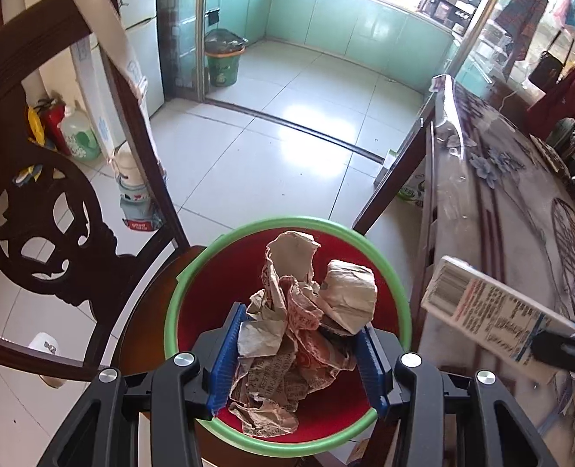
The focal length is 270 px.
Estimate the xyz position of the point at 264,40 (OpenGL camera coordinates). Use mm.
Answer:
(-253, 1947, -2145)

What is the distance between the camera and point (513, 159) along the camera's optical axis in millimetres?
356

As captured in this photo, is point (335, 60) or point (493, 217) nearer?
point (493, 217)

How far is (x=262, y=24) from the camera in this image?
196.8cm

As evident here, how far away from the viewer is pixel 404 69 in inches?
77.28

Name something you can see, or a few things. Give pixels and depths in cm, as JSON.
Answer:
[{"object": "green-rimmed red bin", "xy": [388, 273], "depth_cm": 26.4}]

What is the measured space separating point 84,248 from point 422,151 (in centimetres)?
79.7

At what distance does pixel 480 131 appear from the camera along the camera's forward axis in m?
0.371

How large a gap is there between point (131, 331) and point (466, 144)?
67.3 centimetres

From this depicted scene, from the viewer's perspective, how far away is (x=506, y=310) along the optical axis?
0.372ft

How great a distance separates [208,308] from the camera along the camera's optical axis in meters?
0.299

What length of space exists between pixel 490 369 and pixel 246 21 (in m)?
2.557

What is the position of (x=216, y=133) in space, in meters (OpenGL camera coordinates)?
(-0.381, 0.535, -1.312)

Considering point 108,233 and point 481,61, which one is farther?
point 481,61

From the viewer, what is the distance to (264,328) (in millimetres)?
89

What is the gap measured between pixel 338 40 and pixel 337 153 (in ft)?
5.107

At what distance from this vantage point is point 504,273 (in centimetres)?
21.1

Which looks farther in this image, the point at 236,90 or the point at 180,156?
the point at 236,90
